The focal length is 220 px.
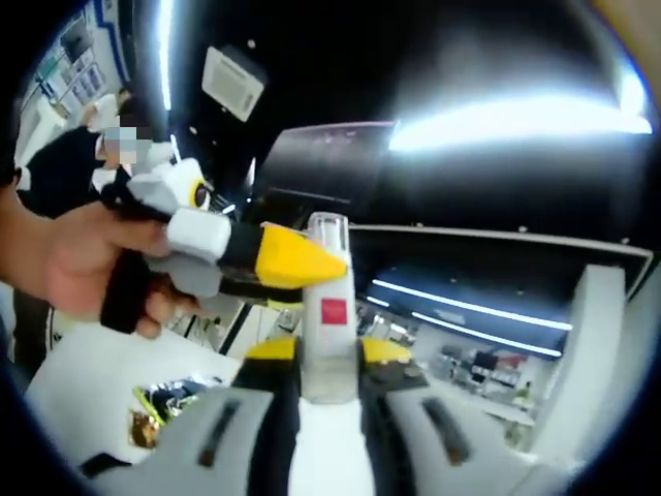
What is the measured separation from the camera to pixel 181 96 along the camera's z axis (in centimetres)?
263.4

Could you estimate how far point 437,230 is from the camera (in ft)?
9.276

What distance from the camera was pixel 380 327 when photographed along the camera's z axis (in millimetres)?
5418

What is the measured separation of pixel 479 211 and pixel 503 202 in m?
0.374

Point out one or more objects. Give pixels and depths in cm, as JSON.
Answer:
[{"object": "white bottle", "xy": [328, 320], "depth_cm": 10.7}]

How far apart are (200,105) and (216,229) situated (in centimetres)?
427.3

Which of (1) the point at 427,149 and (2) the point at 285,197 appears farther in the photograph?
(1) the point at 427,149

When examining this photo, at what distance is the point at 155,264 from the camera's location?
101mm

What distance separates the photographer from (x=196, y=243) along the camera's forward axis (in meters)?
0.090

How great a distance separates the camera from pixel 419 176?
2306mm

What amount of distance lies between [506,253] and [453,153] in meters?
1.639

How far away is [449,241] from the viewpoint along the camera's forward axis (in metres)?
2.884

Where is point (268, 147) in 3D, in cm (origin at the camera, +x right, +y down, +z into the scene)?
(-100.6, -158.6, 319.3)

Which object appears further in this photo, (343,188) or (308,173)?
(308,173)

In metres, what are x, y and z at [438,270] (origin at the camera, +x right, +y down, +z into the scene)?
(2.047, 0.488, 3.698)

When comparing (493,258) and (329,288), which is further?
(493,258)

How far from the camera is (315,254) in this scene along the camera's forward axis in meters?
0.114

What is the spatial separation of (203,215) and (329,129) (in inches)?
31.96
